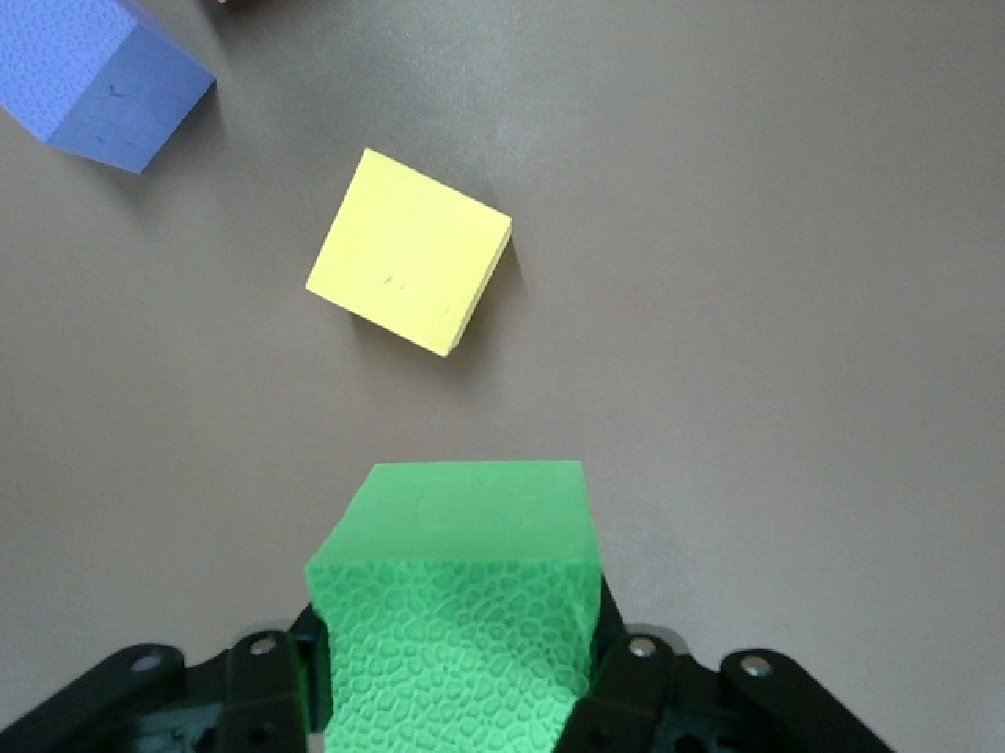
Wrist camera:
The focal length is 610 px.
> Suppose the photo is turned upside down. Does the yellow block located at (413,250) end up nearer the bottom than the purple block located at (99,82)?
No
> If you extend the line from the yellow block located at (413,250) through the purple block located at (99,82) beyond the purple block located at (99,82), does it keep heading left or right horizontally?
Left
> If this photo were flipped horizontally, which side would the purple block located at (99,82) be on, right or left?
Right
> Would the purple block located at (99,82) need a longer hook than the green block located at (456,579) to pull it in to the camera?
Yes
